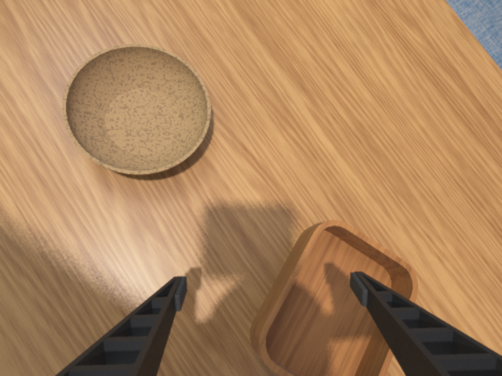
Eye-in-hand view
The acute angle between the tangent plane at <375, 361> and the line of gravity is 0°.
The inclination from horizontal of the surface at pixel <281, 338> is 0°.
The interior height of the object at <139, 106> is 2.1 centimeters.
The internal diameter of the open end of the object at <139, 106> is 8.0 centimeters.
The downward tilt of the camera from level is 72°.
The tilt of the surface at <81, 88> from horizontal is 58°.
